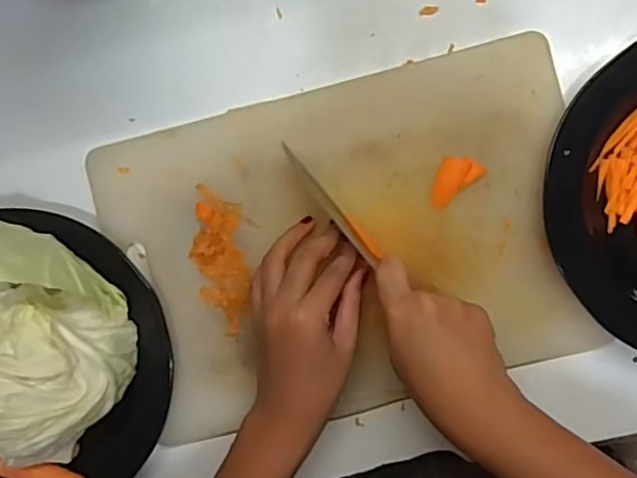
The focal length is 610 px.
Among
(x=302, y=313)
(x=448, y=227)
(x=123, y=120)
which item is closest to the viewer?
(x=302, y=313)

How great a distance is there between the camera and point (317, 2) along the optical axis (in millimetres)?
452

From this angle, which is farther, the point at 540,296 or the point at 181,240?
the point at 181,240

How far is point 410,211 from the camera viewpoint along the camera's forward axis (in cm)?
43.2

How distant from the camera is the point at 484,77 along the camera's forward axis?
43.1cm

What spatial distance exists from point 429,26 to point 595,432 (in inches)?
12.60

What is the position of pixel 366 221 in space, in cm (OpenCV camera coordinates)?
(3.5, -1.3, 43.4)

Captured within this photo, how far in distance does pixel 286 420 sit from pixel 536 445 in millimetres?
155

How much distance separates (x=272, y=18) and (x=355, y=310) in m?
0.225

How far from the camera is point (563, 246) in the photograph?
16.19 inches

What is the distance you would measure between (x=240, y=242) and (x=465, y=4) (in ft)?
0.790

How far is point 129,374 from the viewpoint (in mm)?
445

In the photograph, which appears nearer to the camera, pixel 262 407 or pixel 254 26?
pixel 262 407

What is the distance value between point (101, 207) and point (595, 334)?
375 millimetres

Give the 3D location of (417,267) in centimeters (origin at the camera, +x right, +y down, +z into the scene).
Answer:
(7.1, 2.0, 43.1)

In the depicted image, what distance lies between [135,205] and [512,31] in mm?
310

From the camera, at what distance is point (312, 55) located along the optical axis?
1.486 ft

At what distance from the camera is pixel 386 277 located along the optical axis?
39.4 cm

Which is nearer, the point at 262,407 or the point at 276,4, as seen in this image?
the point at 262,407

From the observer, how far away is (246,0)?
1.501 feet

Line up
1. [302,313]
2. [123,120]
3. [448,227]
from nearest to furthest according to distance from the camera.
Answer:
[302,313]
[448,227]
[123,120]

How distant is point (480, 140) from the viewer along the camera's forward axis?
426 mm

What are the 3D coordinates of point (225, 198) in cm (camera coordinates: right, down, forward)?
(-6.9, -3.0, 45.4)
